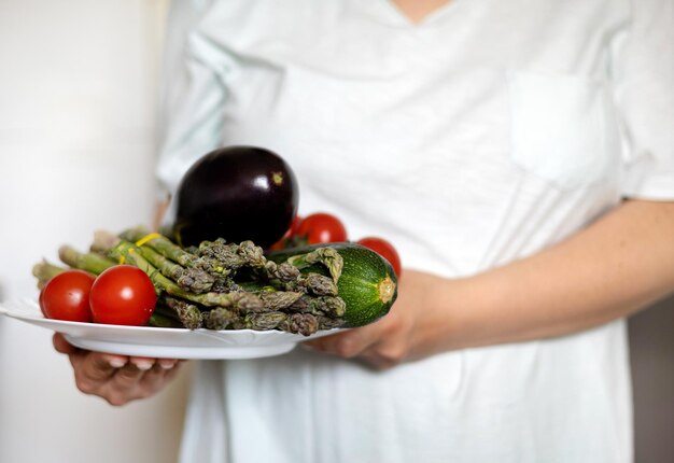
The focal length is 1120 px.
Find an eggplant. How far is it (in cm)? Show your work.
Pixel: (236, 197)
Edges: (174, 212), (296, 183)
Apparent span = √((296 − 174)² + (212 − 183)²) = 125 px
True span ≈ 9.8 cm
Distance = focal length × true span / apparent span = 1120 × 9.8 / 125 = 87.8 cm
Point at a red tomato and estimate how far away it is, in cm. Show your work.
Pixel: (123, 296)
Edges: (89, 299), (156, 294)
Apparent span = √((156 − 89)² + (299 − 294)²) = 67 px
True span ≈ 4.8 cm
Distance = focal length × true span / apparent span = 1120 × 4.8 / 67 = 80.2 cm
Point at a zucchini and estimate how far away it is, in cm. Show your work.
Pixel: (353, 279)
Edges: (271, 251), (393, 302)
Apparent span = √((393 − 271)² + (302 − 251)²) = 132 px
True span ≈ 9.3 cm
Distance = focal length × true span / apparent span = 1120 × 9.3 / 132 = 78.9 cm
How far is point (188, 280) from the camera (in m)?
0.779
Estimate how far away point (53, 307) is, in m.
0.843
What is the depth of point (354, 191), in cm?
106.9
